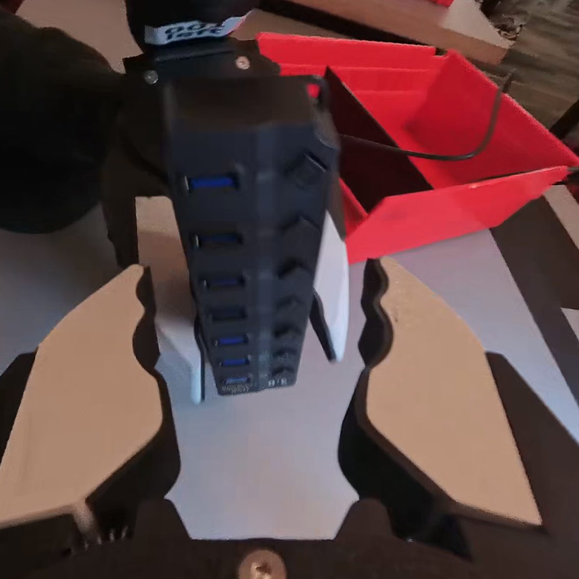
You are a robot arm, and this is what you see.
The spot at (448, 17) — depth? Reply in plain English. The distance between the lens and the spot at (448, 17) is 75.2cm.
What's farther from the viewpoint: the spot at (25, 429) or the spot at (109, 1)? Reply in plain English. Checking the spot at (25, 429) against the spot at (109, 1), the farther from the camera turns out to be the spot at (109, 1).
Between the spot at (55, 404) and the spot at (25, 429), how far is it? Reply in plain English. The real-world distance between the spot at (25, 429) and the spot at (55, 404) is approximately 0.6cm.
Does the spot at (468, 222) appear deeper in the image than the spot at (55, 404)? yep
the depth at the spot at (407, 397)? Reply in plain English. From where the picture was taken, the spot at (407, 397) is about 8.0cm away.
Depth reading at the spot at (301, 144)? Reply in plain English. From the viewpoint of this photo, the spot at (301, 144) is 9.6cm away.
